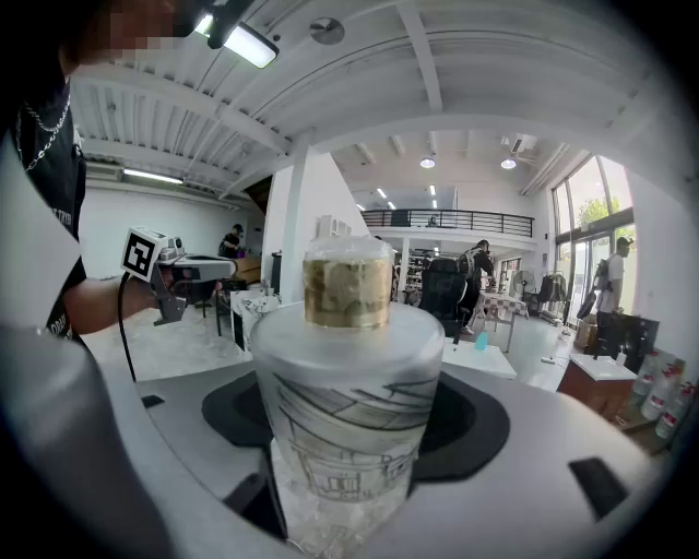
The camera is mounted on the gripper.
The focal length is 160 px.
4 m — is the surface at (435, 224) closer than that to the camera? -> no
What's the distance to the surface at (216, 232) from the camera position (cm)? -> Close to 385.8 cm.
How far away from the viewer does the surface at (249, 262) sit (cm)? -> Depth: 265.6 cm.
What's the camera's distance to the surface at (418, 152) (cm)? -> Around 586.8 cm.
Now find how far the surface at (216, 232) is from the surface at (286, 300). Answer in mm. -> My estimate is 3964 mm.
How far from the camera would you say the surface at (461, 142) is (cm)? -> Estimated at 442.5 cm.
